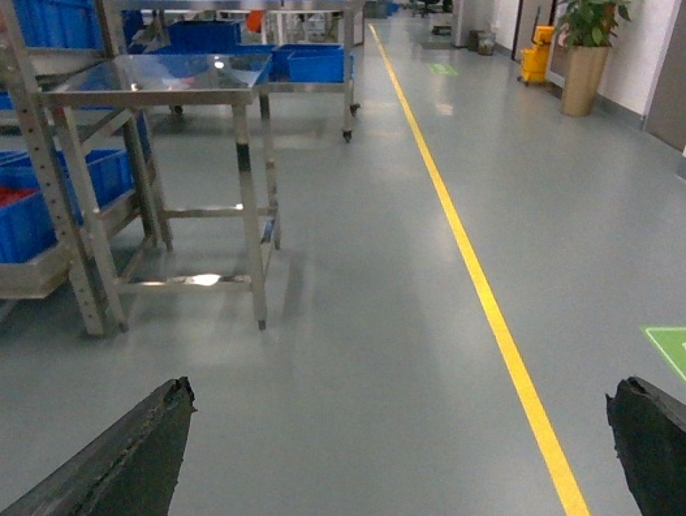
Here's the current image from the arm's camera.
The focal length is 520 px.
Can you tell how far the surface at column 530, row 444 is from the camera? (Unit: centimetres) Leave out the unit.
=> 132.4
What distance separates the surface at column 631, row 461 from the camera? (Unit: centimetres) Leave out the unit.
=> 9.2
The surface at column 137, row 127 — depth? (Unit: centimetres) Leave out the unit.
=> 198.2
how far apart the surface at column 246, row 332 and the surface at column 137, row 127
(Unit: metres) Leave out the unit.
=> 0.897
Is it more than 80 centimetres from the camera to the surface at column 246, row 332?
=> Yes.
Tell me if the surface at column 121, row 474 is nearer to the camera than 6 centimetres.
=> No.
